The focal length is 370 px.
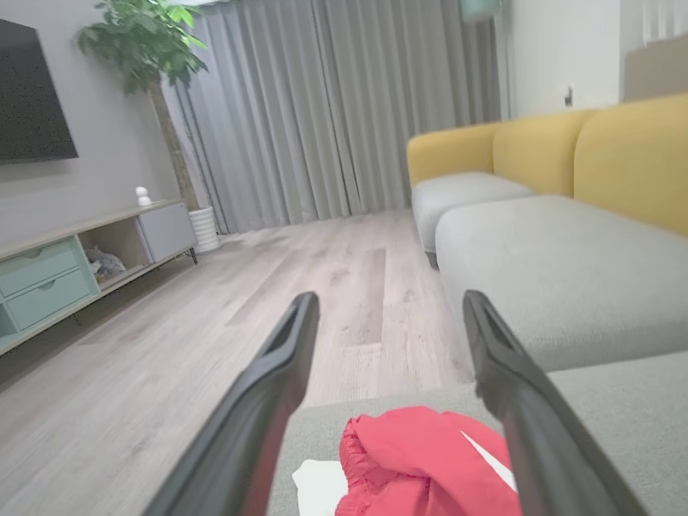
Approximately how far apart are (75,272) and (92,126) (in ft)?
3.94

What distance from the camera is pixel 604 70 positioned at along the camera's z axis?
5.282 feet

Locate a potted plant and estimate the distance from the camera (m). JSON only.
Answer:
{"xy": [144, 38], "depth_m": 2.672}

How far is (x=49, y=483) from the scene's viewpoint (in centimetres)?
98.4

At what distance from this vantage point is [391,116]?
3.47m

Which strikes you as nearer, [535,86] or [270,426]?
[270,426]

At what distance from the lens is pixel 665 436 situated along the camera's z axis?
0.29 m

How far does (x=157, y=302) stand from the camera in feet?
7.29

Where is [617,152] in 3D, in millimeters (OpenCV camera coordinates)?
(914, -360, 1130)

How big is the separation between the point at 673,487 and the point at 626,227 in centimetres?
84.0

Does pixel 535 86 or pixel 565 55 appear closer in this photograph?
pixel 565 55

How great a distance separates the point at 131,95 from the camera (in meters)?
3.00

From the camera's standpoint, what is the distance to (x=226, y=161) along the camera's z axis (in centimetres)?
374.7

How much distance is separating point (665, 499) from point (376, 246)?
2.25 metres

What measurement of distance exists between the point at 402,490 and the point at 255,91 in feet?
12.53

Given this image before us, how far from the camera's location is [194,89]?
3591 mm

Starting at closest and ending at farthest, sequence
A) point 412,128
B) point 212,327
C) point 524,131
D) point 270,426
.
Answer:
point 270,426 < point 212,327 < point 524,131 < point 412,128

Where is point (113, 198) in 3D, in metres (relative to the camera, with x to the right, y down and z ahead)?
(-1.572, -0.406, 2.702)
